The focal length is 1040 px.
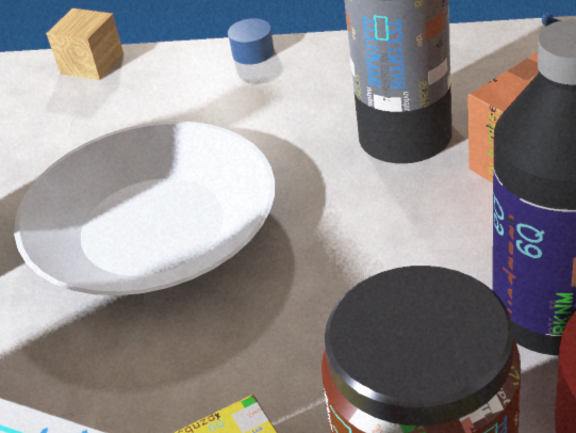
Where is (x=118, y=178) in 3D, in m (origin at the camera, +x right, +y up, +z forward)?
(-0.106, 0.024, 0.657)

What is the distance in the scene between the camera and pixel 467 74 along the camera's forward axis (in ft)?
2.318

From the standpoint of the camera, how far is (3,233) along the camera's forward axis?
0.643 metres

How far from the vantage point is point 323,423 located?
19.83 inches

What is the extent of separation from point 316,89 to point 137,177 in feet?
0.468

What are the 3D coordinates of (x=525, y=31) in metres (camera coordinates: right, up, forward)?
(0.169, 0.132, 0.737)

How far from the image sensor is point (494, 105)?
0.583 m

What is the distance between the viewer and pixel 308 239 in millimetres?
603

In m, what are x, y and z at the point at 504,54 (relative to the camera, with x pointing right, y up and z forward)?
(0.150, 0.112, 0.718)

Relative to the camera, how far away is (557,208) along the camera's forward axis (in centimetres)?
45.2

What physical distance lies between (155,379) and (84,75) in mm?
300

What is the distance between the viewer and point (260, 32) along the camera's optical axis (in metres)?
0.743

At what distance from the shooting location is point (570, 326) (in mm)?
467

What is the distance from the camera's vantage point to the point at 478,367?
37.7 cm
